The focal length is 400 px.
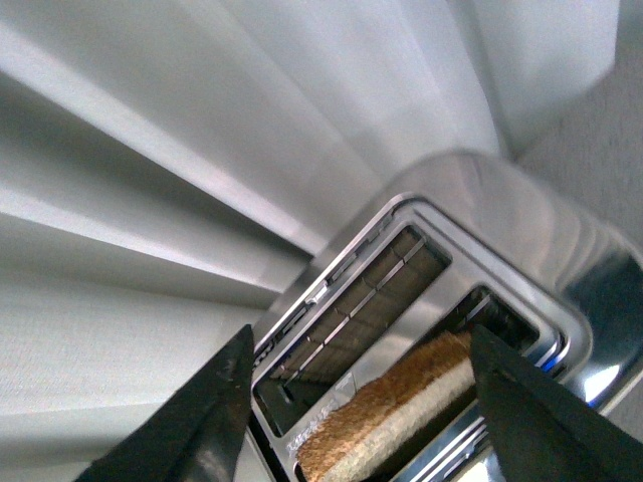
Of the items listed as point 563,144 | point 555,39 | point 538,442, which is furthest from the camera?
point 563,144

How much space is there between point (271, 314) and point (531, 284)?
0.149m

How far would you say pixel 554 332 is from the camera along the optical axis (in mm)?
171

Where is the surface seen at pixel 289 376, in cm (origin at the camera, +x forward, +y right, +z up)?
(25.5, -2.1, -8.3)

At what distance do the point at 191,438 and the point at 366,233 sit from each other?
0.600ft

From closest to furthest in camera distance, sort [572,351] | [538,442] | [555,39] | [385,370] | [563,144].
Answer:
[538,442] → [572,351] → [385,370] → [555,39] → [563,144]

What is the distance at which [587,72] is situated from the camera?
1.232ft

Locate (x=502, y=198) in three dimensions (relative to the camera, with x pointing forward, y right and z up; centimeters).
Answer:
(20.3, 9.2, 2.4)

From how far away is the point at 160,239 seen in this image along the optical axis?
0.242m

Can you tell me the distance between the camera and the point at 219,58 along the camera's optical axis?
9.66 inches

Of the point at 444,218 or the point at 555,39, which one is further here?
the point at 555,39

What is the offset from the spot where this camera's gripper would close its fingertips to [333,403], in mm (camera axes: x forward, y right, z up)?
(111, -2, -61)

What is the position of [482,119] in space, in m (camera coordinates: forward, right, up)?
(0.365, 0.147, 0.116)

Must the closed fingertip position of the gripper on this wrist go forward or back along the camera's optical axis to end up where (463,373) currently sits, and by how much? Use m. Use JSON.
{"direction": "forward", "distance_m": 0.079}

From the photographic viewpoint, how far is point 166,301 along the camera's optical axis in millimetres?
289

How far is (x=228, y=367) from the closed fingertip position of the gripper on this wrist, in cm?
3.3

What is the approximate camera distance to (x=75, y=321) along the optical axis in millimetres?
238

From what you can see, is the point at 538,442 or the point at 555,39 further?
the point at 555,39

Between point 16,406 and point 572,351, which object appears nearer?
point 572,351

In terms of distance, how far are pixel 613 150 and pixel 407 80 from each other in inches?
8.51

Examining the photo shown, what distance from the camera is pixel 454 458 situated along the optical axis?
17.4cm

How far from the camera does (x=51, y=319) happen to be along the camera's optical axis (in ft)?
0.747

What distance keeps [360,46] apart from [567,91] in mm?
265

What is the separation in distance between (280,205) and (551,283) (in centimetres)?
18.2

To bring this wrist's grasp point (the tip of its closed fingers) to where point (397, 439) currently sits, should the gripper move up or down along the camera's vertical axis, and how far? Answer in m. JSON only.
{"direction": "down", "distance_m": 0.065}

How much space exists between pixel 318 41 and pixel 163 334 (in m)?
0.224

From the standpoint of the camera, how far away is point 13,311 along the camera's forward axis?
213mm
